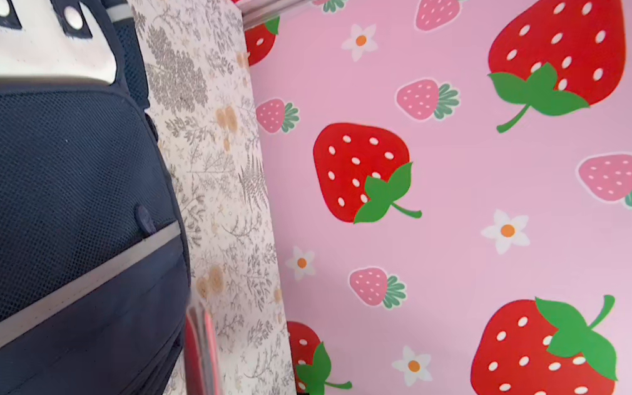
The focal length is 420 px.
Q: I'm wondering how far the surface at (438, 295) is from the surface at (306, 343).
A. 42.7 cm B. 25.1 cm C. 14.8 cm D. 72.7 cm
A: B
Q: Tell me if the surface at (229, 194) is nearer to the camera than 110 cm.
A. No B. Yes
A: B
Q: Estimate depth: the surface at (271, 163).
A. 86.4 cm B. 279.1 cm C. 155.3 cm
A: A
